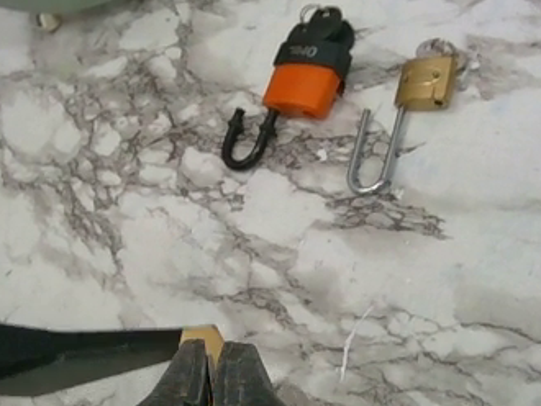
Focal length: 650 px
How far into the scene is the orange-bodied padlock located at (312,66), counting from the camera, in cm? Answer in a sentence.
The orange-bodied padlock located at (312,66) lies at roughly 37.4 centimeters from the camera.
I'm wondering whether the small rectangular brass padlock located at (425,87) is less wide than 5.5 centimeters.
yes
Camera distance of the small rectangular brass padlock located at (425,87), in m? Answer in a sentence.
The small rectangular brass padlock located at (425,87) lies at roughly 0.344 meters from the camera.
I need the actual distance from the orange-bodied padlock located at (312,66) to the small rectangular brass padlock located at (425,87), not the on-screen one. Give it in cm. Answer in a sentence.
The direct distance between the orange-bodied padlock located at (312,66) and the small rectangular brass padlock located at (425,87) works out to 6.8 centimeters.
